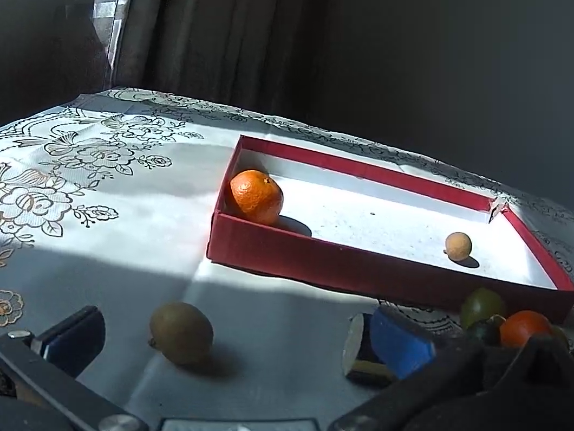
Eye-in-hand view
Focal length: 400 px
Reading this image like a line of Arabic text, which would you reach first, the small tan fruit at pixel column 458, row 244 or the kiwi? the small tan fruit
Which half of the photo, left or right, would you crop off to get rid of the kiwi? left
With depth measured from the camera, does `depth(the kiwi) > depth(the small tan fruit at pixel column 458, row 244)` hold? no
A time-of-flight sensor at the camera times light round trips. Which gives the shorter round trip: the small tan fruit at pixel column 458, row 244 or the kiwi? the kiwi
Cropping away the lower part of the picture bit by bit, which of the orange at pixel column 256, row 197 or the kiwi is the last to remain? the orange
